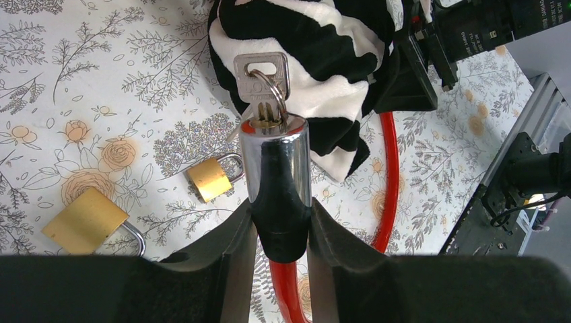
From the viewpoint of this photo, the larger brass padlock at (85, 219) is 231 mm away.
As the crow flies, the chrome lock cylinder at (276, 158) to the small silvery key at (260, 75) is 28 mm.
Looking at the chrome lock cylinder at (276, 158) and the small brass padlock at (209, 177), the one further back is the small brass padlock.
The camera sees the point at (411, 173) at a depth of 409 mm.
